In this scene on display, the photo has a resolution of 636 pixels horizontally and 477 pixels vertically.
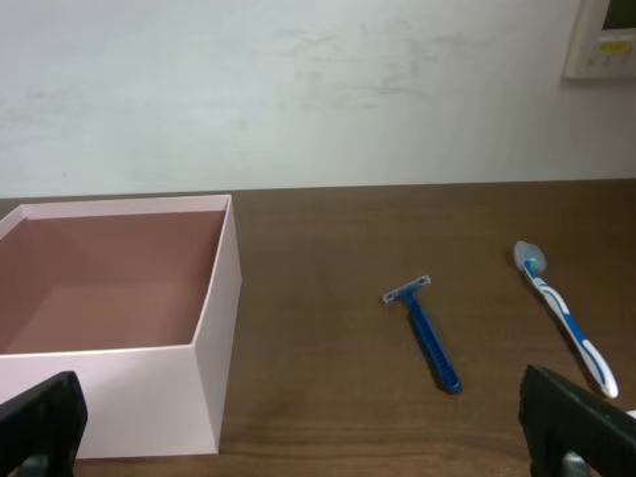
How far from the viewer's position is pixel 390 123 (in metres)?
0.591

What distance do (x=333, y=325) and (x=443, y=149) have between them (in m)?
0.355

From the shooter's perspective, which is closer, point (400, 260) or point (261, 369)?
point (261, 369)

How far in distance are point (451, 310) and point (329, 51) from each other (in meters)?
0.351

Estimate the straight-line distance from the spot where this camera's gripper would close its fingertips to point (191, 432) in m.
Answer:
0.187

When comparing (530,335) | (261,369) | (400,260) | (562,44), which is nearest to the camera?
(261,369)

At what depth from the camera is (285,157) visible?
610mm

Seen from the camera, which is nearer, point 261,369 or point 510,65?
point 261,369

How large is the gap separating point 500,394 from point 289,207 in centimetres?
34.8

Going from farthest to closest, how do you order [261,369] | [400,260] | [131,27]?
[131,27] > [400,260] > [261,369]

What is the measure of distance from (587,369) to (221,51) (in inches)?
19.86

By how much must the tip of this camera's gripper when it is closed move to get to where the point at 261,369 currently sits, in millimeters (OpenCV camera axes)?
(-37, 64, 229)

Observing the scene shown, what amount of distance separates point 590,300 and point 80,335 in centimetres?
45.0

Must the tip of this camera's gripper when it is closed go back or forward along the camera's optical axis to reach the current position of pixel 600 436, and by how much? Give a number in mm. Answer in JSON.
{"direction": "back", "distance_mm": 26}

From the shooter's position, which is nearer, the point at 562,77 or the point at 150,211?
the point at 150,211

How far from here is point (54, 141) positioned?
0.583 metres

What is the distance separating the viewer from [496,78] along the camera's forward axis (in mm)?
567

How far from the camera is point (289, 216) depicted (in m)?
0.549

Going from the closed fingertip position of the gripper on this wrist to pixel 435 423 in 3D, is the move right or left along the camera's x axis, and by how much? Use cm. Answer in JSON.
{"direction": "right", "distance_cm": 8.2}

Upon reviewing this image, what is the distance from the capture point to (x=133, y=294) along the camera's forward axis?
1.327ft

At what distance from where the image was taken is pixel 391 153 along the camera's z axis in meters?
0.613

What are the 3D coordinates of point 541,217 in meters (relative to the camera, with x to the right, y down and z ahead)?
(0.271, -0.025, 0.539)

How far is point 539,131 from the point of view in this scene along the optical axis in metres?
0.607

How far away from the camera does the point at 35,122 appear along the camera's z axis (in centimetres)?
56.9

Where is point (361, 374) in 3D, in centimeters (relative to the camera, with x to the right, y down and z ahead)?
(3.1, 10.0, 32.0)

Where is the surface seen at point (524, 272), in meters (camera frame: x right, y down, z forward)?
(0.202, 0.033, 0.435)

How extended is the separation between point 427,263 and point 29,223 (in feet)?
1.251
